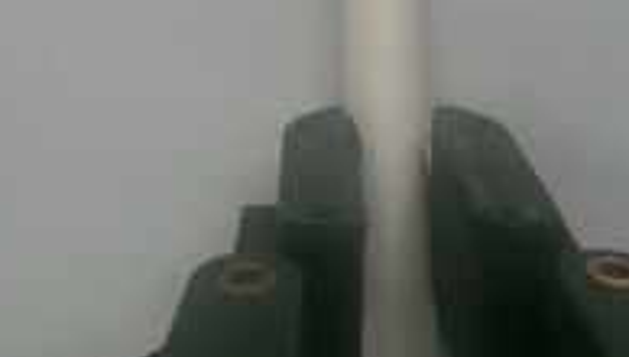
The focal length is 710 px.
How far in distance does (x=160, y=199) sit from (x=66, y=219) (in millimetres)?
15

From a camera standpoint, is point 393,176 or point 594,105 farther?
point 594,105

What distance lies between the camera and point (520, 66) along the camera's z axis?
0.394 feet

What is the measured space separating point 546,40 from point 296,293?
0.244 ft

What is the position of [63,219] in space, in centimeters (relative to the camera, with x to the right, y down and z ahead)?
(-4.0, 0.6, 11.5)

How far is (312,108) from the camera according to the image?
0.356ft

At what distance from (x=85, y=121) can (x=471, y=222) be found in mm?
72

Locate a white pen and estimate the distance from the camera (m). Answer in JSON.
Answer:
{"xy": [384, 30], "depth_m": 0.102}

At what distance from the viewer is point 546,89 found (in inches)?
4.66

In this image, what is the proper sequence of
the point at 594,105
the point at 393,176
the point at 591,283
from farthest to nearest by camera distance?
1. the point at 594,105
2. the point at 393,176
3. the point at 591,283

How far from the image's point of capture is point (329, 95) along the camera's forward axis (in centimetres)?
10.9

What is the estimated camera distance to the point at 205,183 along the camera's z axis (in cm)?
11.6

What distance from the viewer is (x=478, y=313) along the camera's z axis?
0.255ft

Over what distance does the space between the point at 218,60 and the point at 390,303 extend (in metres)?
0.057

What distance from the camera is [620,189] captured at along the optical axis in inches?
4.38

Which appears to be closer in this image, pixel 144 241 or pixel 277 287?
pixel 277 287

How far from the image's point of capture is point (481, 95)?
0.387 feet

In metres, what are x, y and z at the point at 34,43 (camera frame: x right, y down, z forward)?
(-0.050, -0.024, 0.127)
